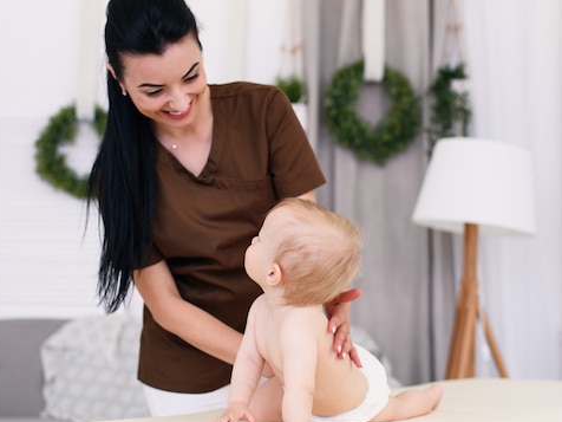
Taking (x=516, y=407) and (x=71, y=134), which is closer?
(x=516, y=407)

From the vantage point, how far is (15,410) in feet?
12.3

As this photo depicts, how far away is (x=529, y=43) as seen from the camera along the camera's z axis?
13.3 ft

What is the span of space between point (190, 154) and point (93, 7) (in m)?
2.51

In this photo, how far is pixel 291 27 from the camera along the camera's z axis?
13.3 ft

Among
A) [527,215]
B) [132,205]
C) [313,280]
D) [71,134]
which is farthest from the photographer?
[71,134]

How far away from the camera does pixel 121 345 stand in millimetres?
3807

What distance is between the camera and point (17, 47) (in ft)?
13.8

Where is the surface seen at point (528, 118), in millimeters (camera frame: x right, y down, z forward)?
(1046, -390, 4006)

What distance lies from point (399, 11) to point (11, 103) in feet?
5.69

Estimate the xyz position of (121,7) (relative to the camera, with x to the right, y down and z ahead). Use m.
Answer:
(-0.26, -0.33, 1.55)

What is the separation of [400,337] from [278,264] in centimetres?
258

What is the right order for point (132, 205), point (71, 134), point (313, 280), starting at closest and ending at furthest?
point (313, 280), point (132, 205), point (71, 134)

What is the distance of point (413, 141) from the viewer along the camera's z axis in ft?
13.0

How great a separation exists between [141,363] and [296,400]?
0.60 metres

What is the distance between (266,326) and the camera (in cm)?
148

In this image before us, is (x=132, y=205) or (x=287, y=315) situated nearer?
(x=287, y=315)

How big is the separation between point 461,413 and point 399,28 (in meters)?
2.61

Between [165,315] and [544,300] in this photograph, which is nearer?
[165,315]

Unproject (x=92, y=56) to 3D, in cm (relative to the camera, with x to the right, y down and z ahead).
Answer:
(-81, -67, 405)

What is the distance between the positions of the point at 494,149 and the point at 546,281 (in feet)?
2.90

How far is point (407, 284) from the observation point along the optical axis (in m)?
3.91

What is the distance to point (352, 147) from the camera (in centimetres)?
388
